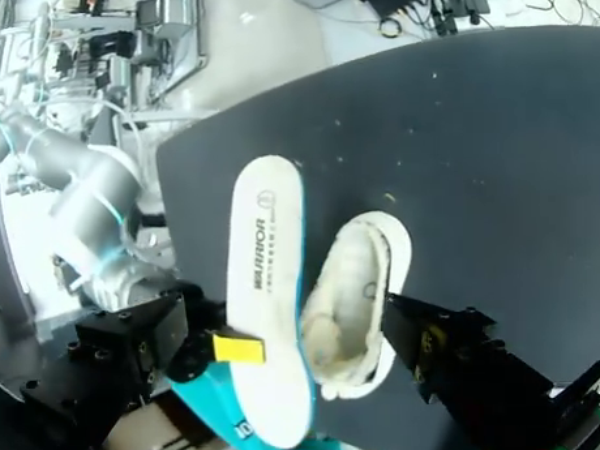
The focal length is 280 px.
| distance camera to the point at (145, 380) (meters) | 0.065 |
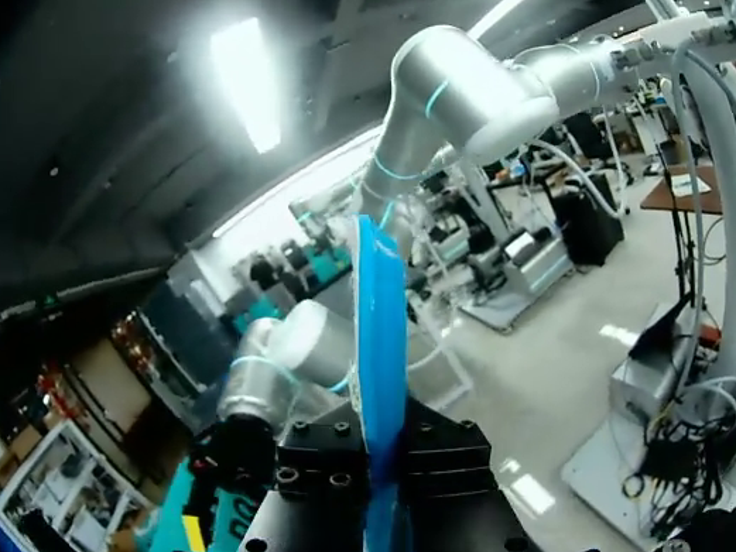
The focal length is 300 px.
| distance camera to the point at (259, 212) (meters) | 4.555 |
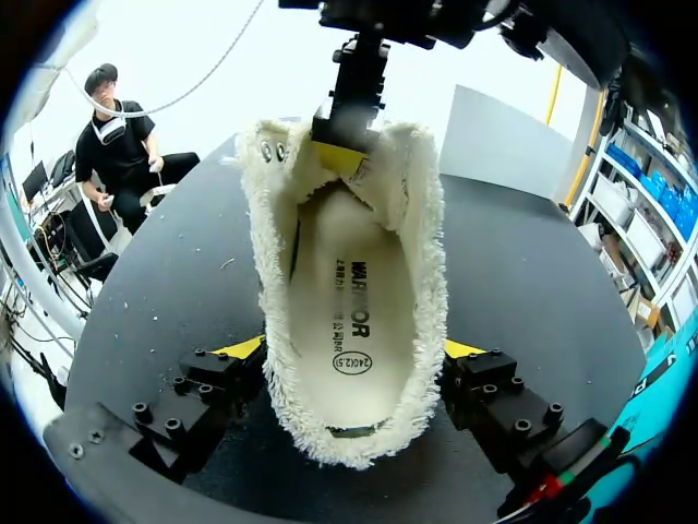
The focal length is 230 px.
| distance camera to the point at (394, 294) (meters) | 0.116 |
